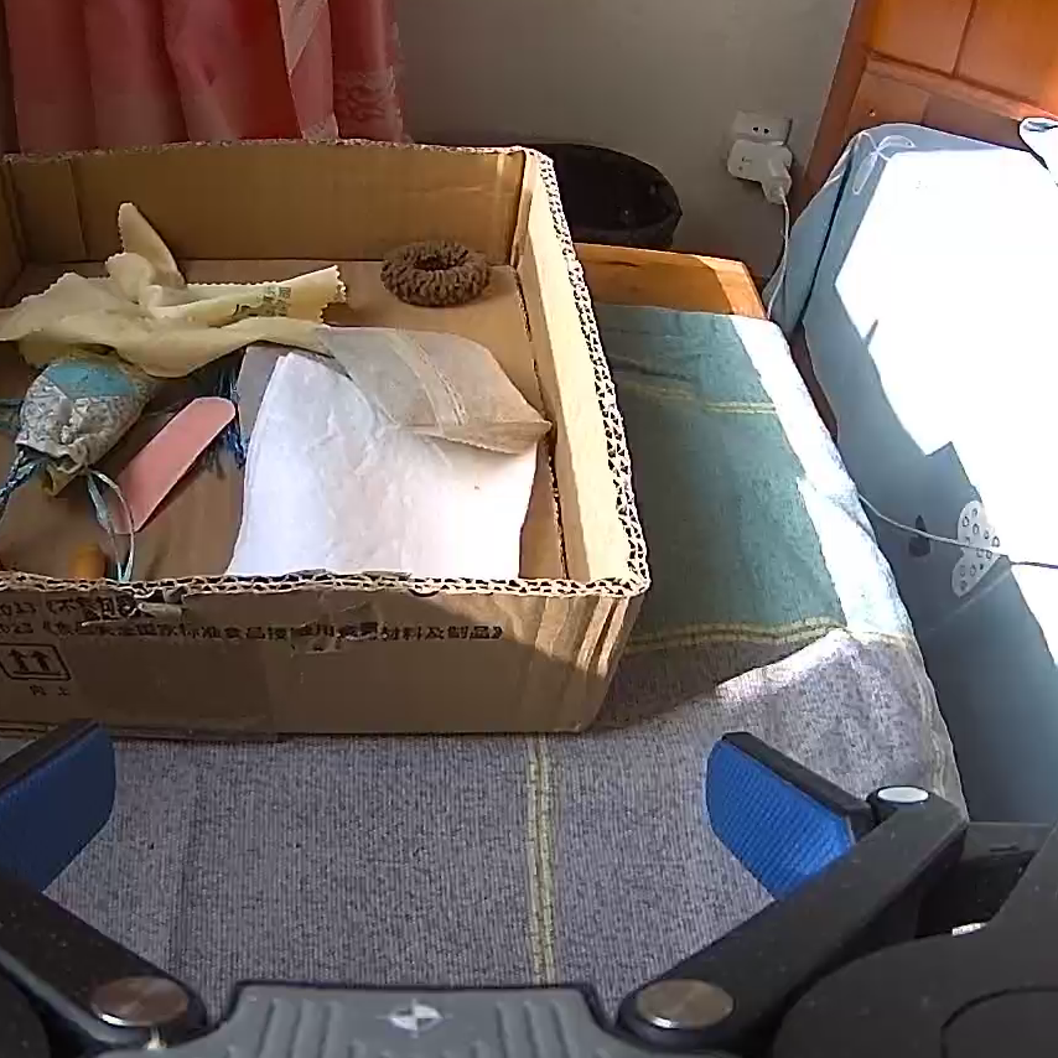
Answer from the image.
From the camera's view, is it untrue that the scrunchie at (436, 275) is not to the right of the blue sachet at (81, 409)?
yes
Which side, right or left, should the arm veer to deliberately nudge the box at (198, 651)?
left
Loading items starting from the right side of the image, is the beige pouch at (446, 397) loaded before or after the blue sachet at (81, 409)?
before
